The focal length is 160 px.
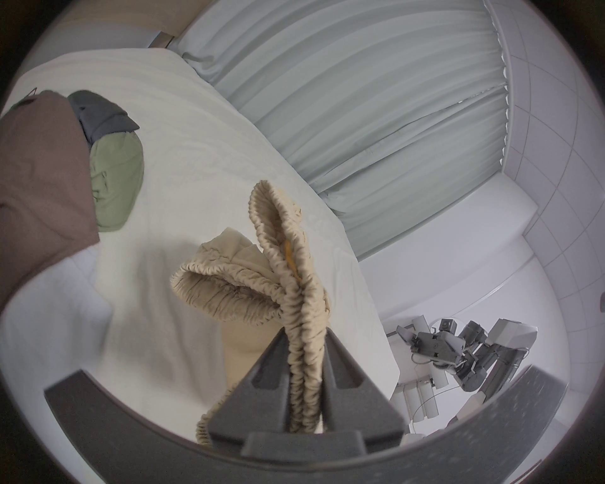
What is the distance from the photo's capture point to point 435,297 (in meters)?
1.854

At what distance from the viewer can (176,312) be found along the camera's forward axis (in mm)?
156

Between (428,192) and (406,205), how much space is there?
30.7 centimetres

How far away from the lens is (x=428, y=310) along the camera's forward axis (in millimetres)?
1842

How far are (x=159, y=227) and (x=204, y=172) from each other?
0.181 m

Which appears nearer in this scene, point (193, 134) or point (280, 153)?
point (193, 134)

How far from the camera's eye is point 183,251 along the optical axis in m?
0.201

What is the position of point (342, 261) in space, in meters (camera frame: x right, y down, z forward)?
(0.226, 0.104, 0.898)

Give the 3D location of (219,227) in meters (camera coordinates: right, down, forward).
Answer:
(-0.152, -0.028, 0.282)

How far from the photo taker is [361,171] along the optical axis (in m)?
1.285

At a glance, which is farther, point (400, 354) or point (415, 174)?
point (400, 354)

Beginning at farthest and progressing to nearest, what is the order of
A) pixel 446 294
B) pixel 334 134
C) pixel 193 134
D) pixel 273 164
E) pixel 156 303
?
pixel 446 294 > pixel 334 134 > pixel 273 164 > pixel 193 134 > pixel 156 303

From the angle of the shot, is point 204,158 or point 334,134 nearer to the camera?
point 204,158

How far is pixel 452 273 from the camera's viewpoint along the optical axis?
1.480 meters

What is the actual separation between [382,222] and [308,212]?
1254 mm

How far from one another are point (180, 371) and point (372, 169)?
1529 mm

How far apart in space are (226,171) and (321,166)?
99.2cm

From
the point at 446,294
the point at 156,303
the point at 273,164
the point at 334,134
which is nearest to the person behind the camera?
the point at 156,303

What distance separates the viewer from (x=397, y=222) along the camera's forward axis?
5.721 feet

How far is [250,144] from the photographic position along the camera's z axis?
2.089 feet

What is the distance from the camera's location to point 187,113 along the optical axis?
33.2cm

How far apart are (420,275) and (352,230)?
3.341ft

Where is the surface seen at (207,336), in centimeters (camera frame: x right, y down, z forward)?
(-12.1, 12.0, 17.3)
